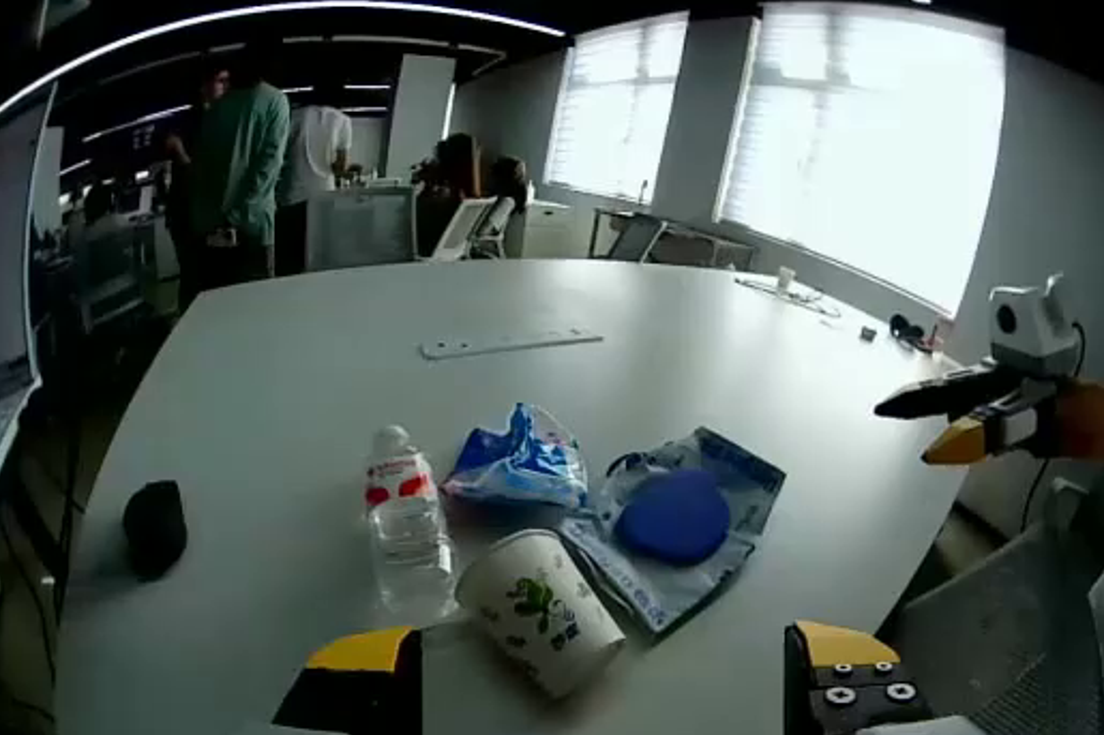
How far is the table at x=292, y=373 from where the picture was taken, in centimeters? Approximately 47.4 centimeters.
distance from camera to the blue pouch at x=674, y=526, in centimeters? Approximately 34.3 centimeters.
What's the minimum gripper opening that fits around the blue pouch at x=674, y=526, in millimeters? Approximately 83 millimeters.
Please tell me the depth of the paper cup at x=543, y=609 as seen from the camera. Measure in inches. Approximately 8.6 inches.
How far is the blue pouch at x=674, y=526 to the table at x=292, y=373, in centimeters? Approximately 49.2 centimeters.
